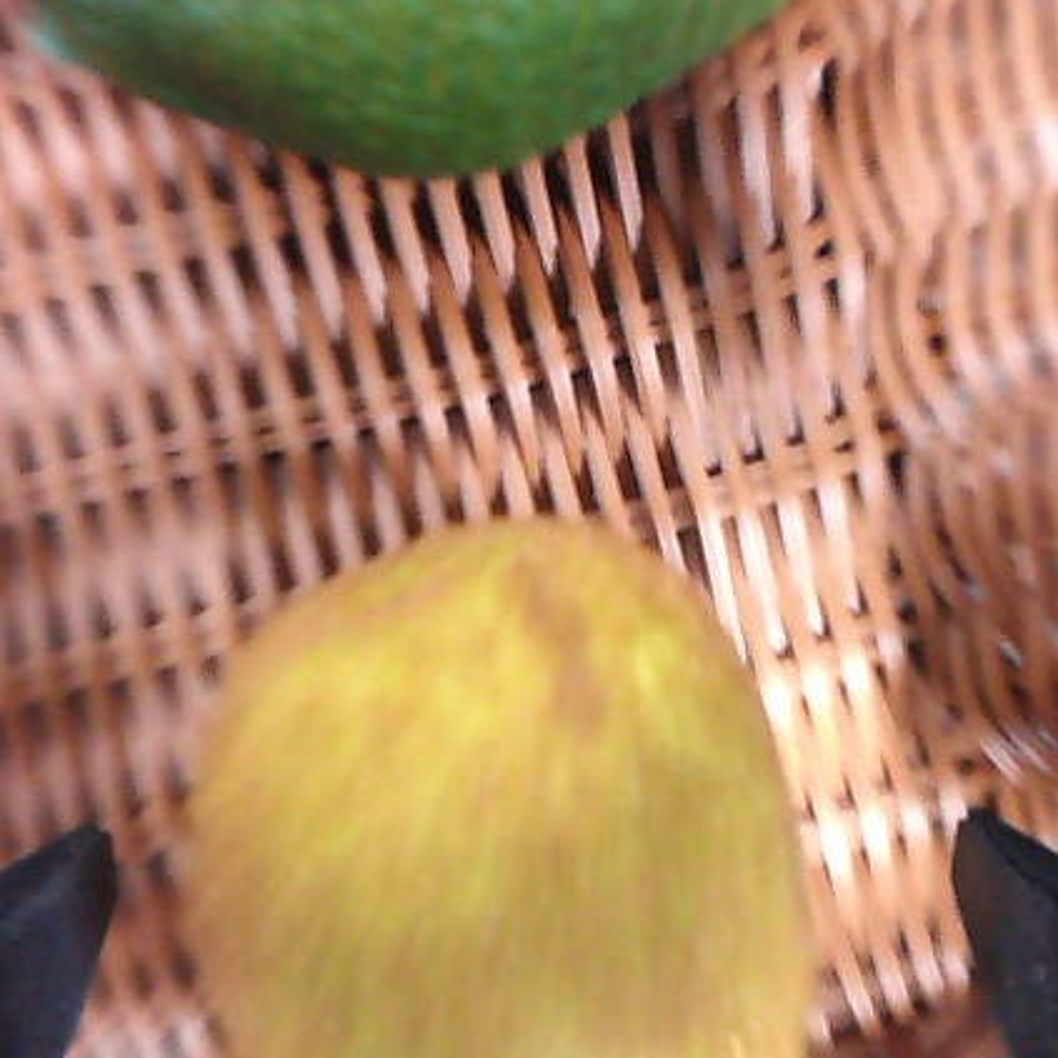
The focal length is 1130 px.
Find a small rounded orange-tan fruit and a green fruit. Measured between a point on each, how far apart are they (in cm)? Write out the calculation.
Small rounded orange-tan fruit: at (511, 854), depth ≈ 9.0 cm
Green fruit: at (408, 51), depth ≈ 9.1 cm
Difference across the image ≈ 6.5 cm
Depth difference = 9.1 - 9.0 = 0.1 cm
Distance = sqrt(difference across the image^2 + depth difference^2) = sqrt(6.5^2 + 0.1^2) = 6.5 cm
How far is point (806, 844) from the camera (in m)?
0.140
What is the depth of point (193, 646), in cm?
13.7
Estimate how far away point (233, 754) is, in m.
0.096
